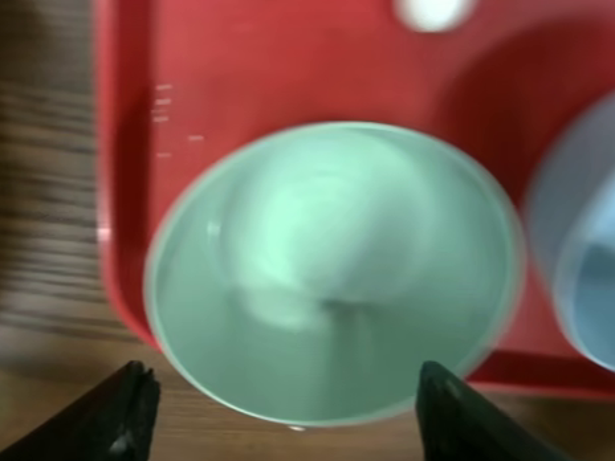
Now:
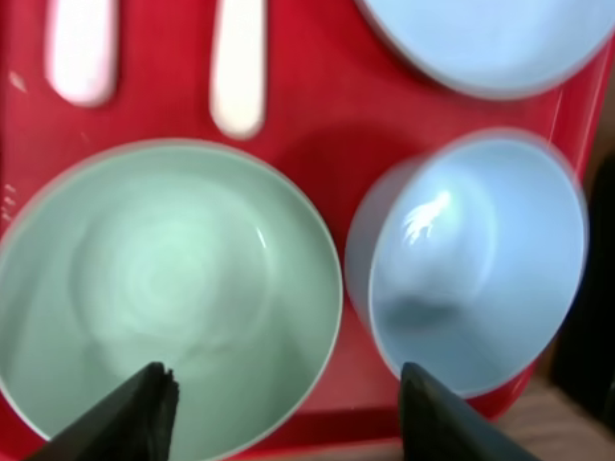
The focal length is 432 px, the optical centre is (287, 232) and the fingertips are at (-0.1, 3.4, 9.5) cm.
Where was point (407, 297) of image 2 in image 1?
[594, 246]
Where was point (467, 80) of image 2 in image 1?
out of view
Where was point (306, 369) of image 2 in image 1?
[462, 334]
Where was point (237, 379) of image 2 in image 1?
[374, 335]
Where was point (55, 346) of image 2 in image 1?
[199, 288]
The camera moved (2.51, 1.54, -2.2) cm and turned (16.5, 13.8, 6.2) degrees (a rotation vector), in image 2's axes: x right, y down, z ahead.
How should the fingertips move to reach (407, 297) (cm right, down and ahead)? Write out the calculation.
Match in image 1: (594, 246)
Lens distortion: small
Without the rotation = (594, 246) rotated by (-16.5, -13.8, -6.2) degrees = (472, 340)
Shift in x = 472 - 407 = 65 px
Pixels from centre = 472 - 287 = 185 px
Depth = (focal length × move right - pixels from centre × move ahead) / shift = (432 × 2.51 - 185 × (-2.2)) / 65 = (1084.32 - (-407)) / 65 = 1491.32 / 65 = 22.9 cm
Right of the camera = (x - centre x) × depth / focal length = (407 - 287) × 22.9 / 432 = 6.4 cm
Down from the camera = (y - centre y) × depth / focal length = (297 - 232) × 22.9 / 432 = 3.4 cm
Offset = (right, down, depth) - fingertips = (6.4, 3.4, 22.9) - (-0.1, 3.4, 9.5) = (6.5, 0.0, 13.4) cm
Would closing now pinch that exact spot? no
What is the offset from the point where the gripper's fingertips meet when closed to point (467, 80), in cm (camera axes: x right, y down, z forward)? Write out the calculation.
Match in image 1: out of view, so can't triangulate
Depth by eye ≈ 20.4 cm
Right of the camera ≈ 8.6 cm
Down from the camera ≈ -7.3 cm
Offset = (right, down, depth) - fingertips = (8.6, -7.3, 20.4) - (-0.1, 3.4, 9.5) = (8.7, -10.7, 10.9) cm
Would closing now pinch that exact spot? no
